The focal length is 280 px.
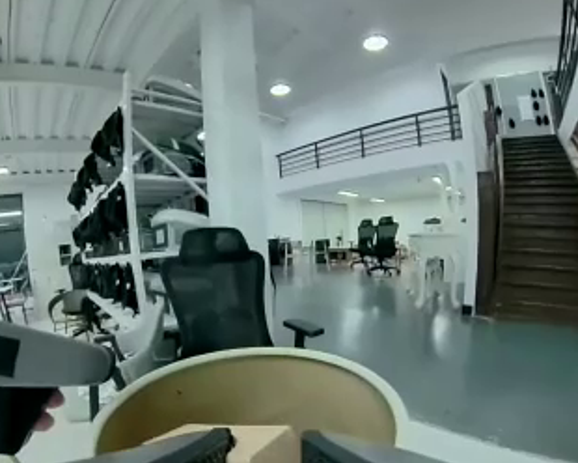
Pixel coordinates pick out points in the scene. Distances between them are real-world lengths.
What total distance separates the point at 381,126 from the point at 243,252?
5.503m

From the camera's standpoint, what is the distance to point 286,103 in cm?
657.4

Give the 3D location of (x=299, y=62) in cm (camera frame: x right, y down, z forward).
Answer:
(22.1, -321.9, 520.8)

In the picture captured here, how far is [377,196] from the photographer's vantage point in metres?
5.939

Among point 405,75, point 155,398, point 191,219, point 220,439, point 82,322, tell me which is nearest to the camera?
point 220,439

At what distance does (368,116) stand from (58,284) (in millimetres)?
6794

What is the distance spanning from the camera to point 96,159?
1.720m

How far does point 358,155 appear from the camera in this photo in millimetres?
6021

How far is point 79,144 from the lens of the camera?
3641 mm

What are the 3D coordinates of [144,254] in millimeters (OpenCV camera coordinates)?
(-739, 98, 1347)

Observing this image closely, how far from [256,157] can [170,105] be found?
60.6 cm

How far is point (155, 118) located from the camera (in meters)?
1.569

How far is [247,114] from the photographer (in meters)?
1.554

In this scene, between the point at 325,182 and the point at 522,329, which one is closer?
the point at 522,329

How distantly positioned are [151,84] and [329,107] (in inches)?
217.25

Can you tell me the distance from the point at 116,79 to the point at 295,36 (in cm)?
320.8

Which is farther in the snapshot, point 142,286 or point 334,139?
point 334,139

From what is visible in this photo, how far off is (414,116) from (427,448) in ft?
20.583

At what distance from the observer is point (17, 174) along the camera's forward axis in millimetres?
3762

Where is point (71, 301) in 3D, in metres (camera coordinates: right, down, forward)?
(-2.494, 0.699, 2.652)

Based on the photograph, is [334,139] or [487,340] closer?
[487,340]

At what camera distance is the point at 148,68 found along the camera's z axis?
2352mm

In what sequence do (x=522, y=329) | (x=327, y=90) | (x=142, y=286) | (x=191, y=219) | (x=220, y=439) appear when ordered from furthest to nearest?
1. (x=327, y=90)
2. (x=522, y=329)
3. (x=191, y=219)
4. (x=142, y=286)
5. (x=220, y=439)
